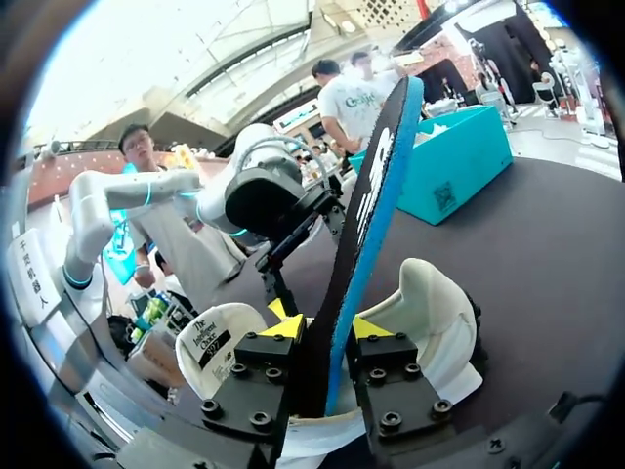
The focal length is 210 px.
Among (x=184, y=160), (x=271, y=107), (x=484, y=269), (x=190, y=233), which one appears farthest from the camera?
(x=271, y=107)

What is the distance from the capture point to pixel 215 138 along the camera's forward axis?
5801 mm

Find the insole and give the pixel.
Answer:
(376, 187)

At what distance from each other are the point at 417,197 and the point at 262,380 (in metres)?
0.36

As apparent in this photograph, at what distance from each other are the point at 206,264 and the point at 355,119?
51.37 inches

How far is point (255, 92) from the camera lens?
5191mm

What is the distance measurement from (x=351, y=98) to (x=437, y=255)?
54.57 inches

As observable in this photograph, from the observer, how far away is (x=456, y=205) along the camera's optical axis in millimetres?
316

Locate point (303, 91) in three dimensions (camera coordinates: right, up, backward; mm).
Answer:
(-853, 5385, -5984)

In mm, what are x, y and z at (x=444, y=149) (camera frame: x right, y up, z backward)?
(196, 151, -278)

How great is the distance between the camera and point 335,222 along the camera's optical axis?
0.661 ft

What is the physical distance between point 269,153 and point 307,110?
7.55 m

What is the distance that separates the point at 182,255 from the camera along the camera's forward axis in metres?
0.77

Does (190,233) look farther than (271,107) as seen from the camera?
No

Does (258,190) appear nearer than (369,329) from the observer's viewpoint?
No

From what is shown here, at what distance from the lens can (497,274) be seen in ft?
0.58

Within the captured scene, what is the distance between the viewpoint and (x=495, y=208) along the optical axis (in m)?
0.26

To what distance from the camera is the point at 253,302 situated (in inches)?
19.17
